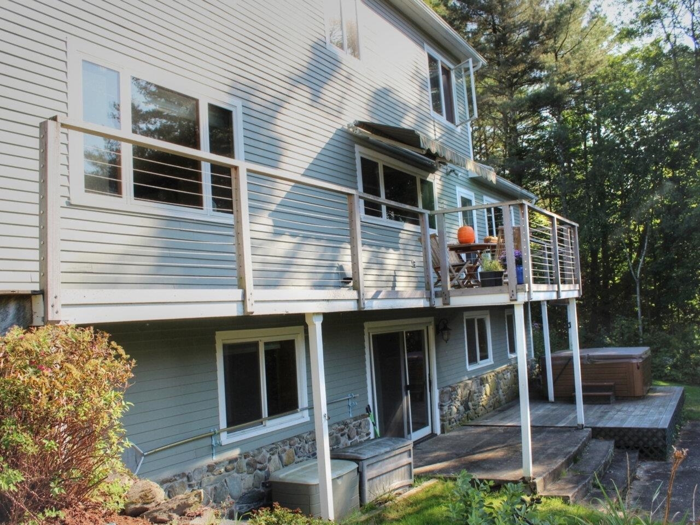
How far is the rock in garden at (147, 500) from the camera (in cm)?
460.2
